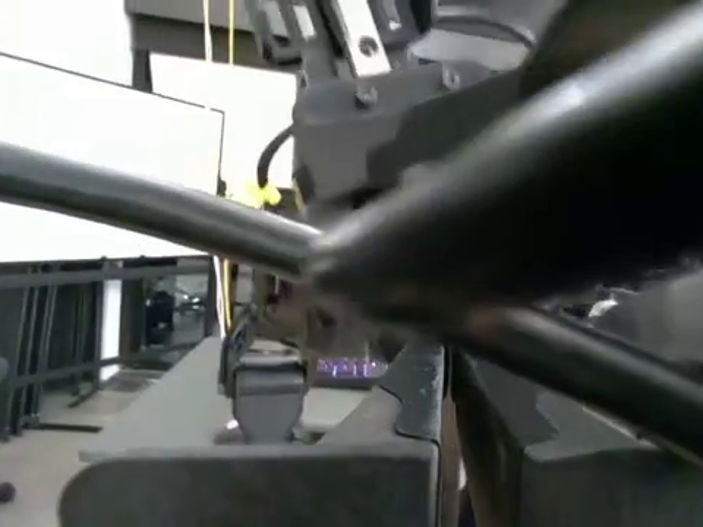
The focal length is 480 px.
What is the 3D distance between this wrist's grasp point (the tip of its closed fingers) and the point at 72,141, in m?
2.688

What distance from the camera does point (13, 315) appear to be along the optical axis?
2395 millimetres

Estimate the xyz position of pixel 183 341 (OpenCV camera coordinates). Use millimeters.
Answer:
(-1125, 535, 3357)

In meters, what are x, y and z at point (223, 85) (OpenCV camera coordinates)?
(-0.776, -1.097, 3.009)

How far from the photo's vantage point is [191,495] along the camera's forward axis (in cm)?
3.7

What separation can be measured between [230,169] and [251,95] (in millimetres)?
481

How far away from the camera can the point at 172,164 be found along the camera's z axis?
108.30 inches

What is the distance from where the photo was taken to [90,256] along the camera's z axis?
254.4cm

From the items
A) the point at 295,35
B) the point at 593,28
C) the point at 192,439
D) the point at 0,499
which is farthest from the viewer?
the point at 0,499

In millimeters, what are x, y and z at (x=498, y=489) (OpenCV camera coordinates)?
(21, 33, 66)

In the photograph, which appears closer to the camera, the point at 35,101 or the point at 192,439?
the point at 192,439

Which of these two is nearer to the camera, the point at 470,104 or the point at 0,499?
the point at 470,104

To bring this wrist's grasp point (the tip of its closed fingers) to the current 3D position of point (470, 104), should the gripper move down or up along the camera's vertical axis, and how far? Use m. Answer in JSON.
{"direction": "up", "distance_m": 0.049}

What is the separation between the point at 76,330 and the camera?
8.900 ft

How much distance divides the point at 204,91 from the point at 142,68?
0.353 m

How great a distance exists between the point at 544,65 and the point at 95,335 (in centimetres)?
315.1

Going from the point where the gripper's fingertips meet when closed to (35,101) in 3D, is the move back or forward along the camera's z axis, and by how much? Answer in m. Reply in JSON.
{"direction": "forward", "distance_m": 2.127}

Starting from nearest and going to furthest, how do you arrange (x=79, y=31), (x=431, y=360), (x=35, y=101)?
(x=431, y=360)
(x=35, y=101)
(x=79, y=31)

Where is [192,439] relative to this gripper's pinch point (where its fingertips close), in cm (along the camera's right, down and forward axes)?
(-28.2, 27.4, 70.4)

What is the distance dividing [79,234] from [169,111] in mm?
800

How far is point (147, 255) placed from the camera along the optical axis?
110.47 inches

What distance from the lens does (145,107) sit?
8.548 feet

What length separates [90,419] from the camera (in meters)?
2.592

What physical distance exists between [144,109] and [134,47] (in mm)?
682

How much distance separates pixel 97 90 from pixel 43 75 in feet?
0.730

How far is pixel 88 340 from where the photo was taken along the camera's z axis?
2.783 m

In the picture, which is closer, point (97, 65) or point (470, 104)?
point (470, 104)
